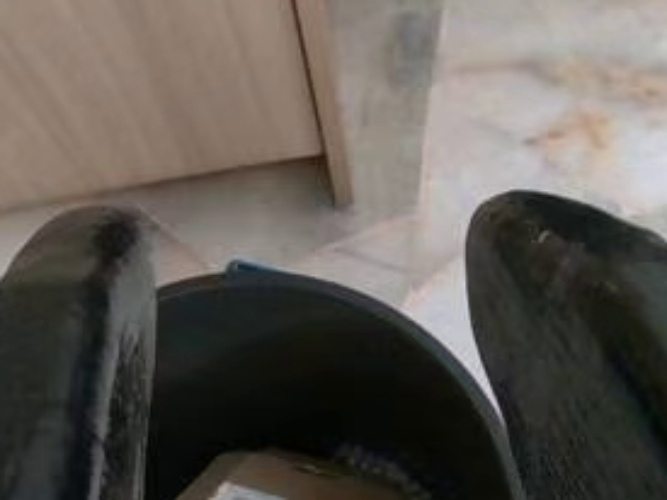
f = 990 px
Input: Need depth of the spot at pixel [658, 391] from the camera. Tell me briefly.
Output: The distance between the lens and the spot at pixel [658, 391] is 6.6 centimetres.
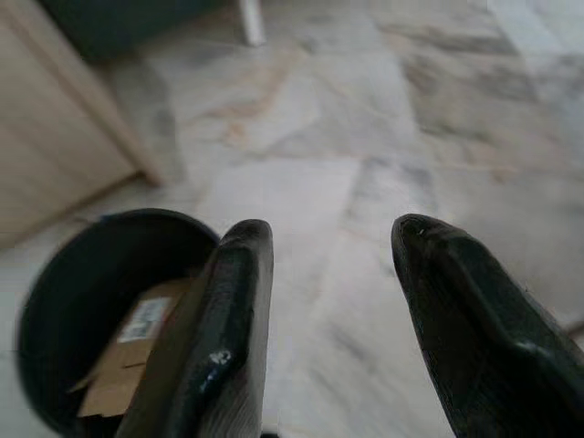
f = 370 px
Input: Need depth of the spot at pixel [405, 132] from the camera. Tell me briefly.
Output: The distance between the lens and the spot at pixel [405, 132] is 90.1 centimetres.
